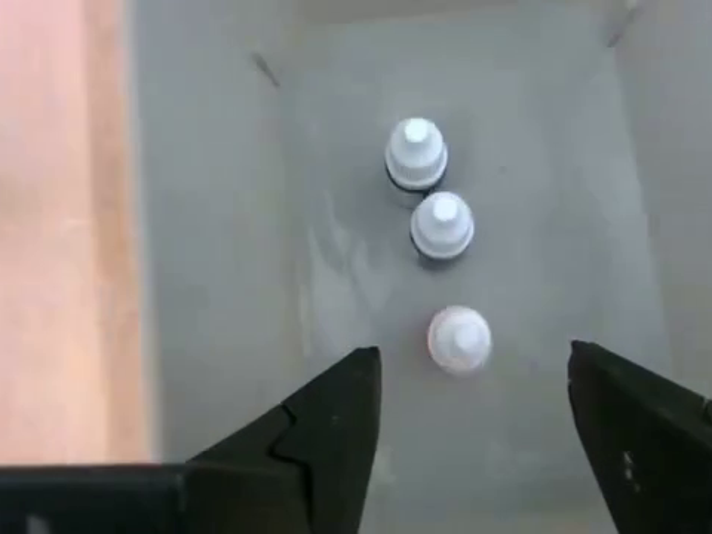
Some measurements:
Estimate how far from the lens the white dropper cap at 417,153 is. Somewhere near 126 millimetres.
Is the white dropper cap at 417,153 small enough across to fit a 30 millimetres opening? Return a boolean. true
